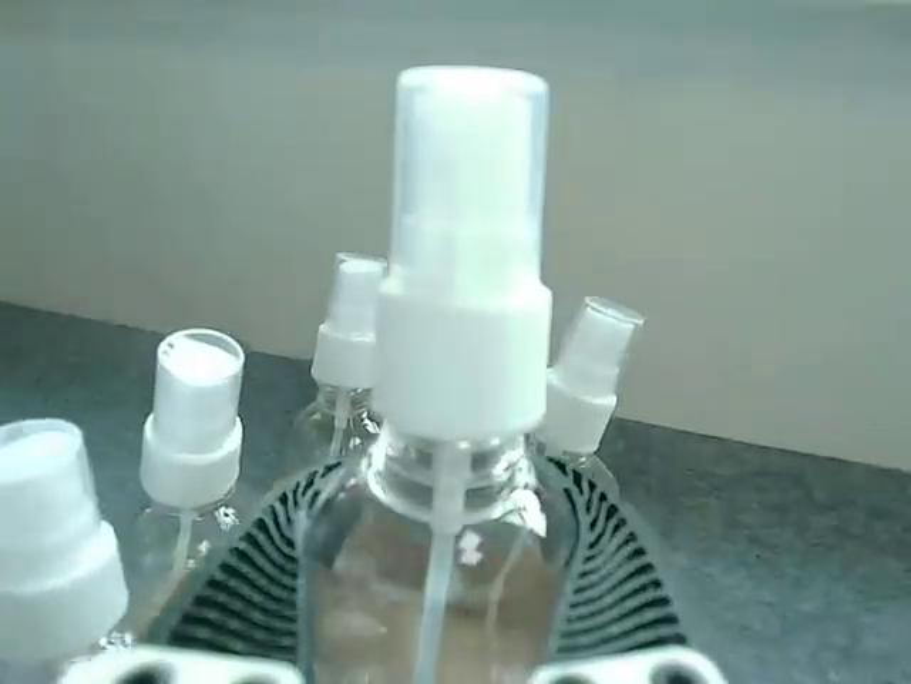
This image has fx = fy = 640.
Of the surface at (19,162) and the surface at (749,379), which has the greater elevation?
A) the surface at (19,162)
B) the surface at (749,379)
A
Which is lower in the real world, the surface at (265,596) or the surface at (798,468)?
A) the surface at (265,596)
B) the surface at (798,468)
B
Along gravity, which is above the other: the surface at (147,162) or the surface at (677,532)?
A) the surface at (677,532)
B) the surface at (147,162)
B
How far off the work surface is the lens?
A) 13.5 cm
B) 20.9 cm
B
